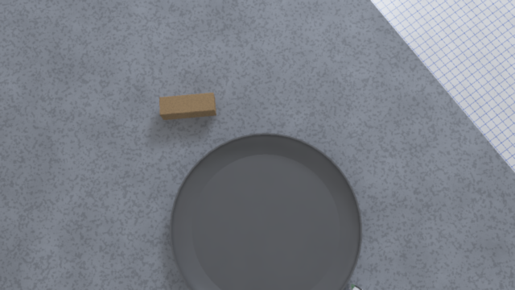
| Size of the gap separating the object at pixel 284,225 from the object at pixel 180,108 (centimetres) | 4.6 centimeters |
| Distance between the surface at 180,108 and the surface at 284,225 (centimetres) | 21.2 centimeters |
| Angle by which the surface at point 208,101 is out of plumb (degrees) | 90 degrees |
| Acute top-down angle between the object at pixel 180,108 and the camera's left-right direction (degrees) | 5 degrees |
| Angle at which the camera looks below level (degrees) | 77 degrees |
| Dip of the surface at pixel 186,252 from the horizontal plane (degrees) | 24 degrees |
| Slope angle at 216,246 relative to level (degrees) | 0 degrees |
